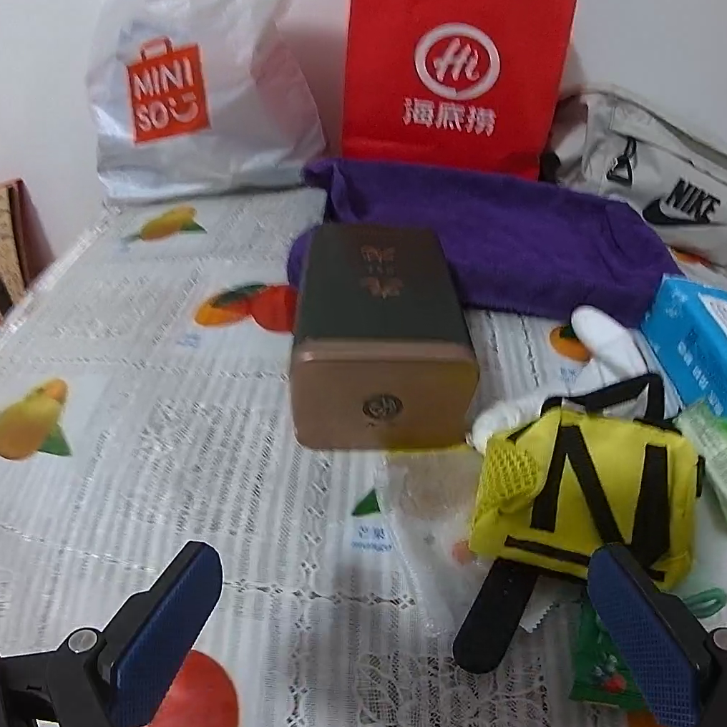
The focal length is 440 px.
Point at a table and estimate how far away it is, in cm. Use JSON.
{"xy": [91, 496], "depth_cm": 17.6}
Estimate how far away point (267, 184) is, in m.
0.391
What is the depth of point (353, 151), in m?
0.417
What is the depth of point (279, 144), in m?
0.360
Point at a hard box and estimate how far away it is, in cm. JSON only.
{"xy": [382, 338], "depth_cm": 18.0}
